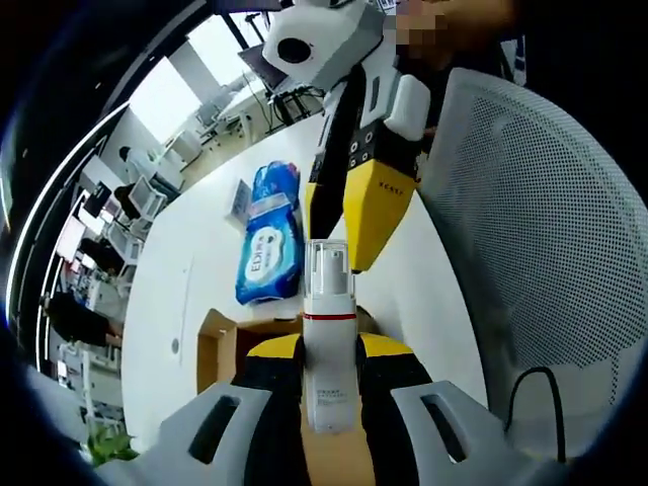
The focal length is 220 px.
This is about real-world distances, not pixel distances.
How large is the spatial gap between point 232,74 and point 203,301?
15.973 ft

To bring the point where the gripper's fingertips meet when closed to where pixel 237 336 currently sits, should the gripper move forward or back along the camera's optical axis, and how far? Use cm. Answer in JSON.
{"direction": "forward", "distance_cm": 10.1}

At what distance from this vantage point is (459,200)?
0.251 metres

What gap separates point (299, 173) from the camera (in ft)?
1.619

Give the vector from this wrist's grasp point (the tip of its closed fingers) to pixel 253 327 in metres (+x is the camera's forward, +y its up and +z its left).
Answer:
(0.107, -0.054, 0.091)

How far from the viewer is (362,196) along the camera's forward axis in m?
0.081

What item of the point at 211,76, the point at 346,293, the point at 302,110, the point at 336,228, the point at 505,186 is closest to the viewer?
the point at 346,293

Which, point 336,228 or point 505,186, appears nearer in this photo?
point 505,186

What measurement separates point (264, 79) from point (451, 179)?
0.773m

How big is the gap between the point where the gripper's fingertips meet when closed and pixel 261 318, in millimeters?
250

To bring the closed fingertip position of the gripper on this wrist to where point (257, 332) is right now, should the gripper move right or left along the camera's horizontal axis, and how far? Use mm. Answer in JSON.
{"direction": "left", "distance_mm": 92}

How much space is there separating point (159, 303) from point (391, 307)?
66.6cm

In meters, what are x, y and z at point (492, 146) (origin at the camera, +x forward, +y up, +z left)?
(0.165, 0.102, -0.174)

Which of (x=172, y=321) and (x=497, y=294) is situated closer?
(x=497, y=294)

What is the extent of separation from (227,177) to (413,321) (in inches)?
27.91

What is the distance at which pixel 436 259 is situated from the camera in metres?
0.273

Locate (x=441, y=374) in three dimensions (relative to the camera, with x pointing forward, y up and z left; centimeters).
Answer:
(19.6, -16.1, -13.4)

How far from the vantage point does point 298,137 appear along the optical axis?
60.5 cm

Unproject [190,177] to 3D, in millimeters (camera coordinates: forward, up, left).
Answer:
(3299, 1201, 2667)

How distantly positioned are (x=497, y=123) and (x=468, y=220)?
134 millimetres

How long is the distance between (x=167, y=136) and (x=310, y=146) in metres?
5.371

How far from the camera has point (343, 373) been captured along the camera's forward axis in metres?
0.095

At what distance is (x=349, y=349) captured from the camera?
9.9cm

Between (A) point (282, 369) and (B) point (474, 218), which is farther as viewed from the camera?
(B) point (474, 218)

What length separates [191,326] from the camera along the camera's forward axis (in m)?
0.385

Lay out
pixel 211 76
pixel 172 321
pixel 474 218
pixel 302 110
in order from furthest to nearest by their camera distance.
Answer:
pixel 211 76 > pixel 302 110 > pixel 172 321 > pixel 474 218

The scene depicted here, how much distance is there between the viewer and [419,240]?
0.297 m
